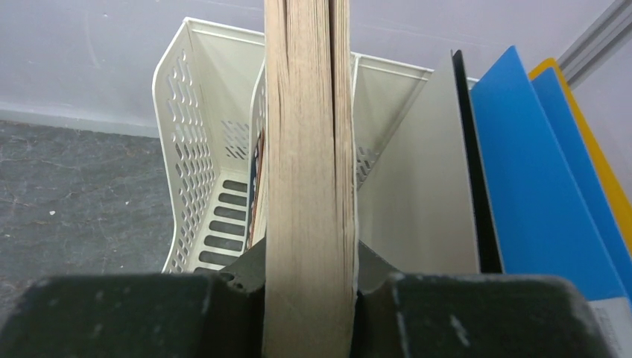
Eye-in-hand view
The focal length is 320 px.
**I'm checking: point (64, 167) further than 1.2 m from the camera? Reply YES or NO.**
NO

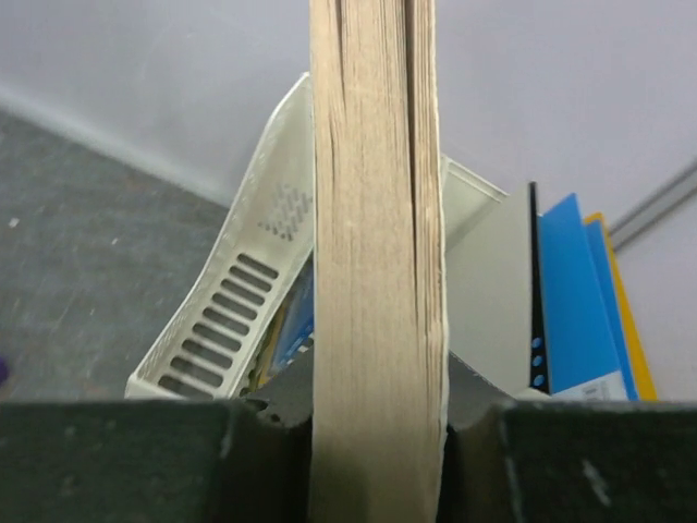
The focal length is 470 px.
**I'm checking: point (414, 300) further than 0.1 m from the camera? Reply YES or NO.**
NO

